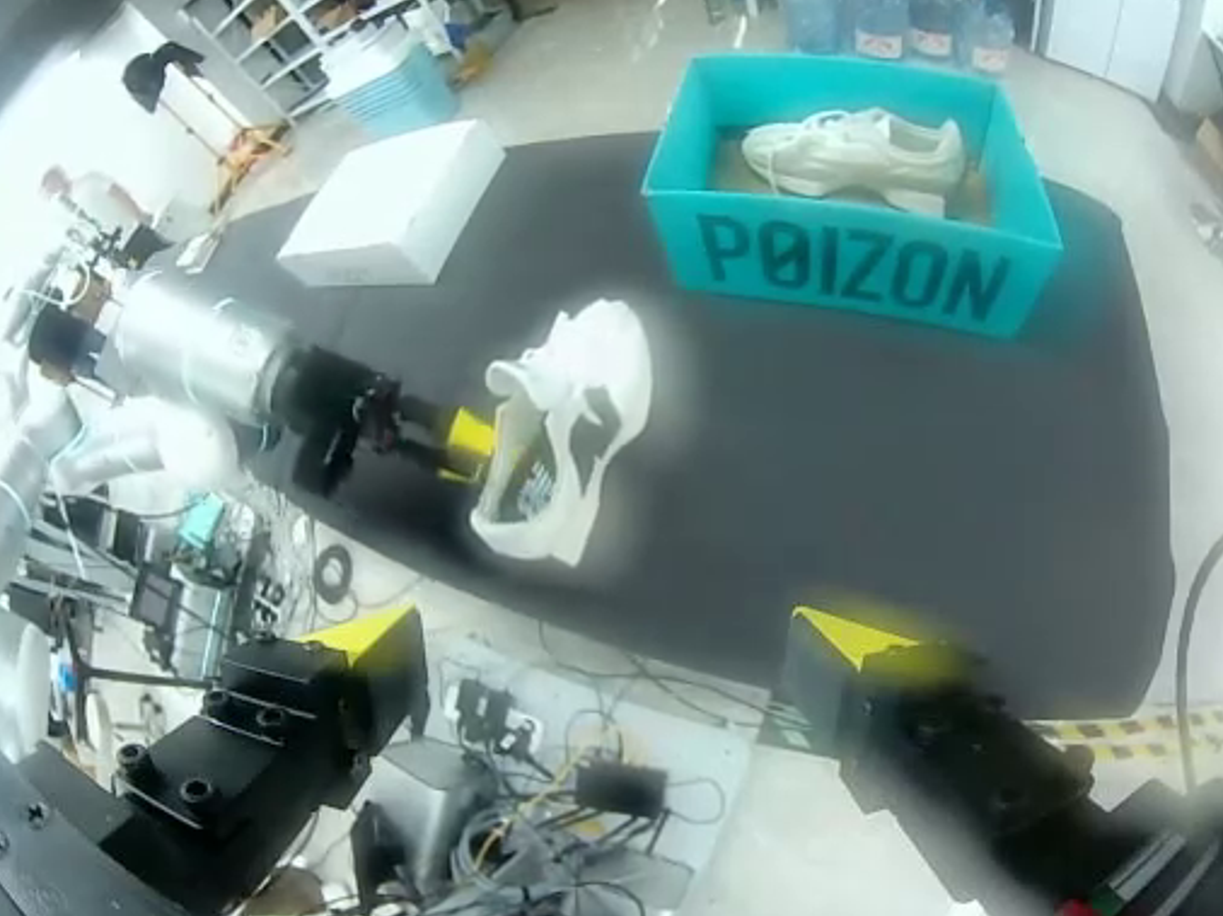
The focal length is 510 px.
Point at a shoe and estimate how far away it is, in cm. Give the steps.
Pixel: (576, 390)
Opposite edges: (549, 557), (577, 314)
Span in the image = √((577 - 549)² + (557 - 314)²) = 245 px
Real span ≈ 24.7 cm
Distance from the camera = focal length × real span / span in the image = 510 × 24.7 / 245 = 51.4 cm
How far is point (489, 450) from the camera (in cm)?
43.7
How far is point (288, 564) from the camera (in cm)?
161.6
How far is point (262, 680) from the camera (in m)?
0.07
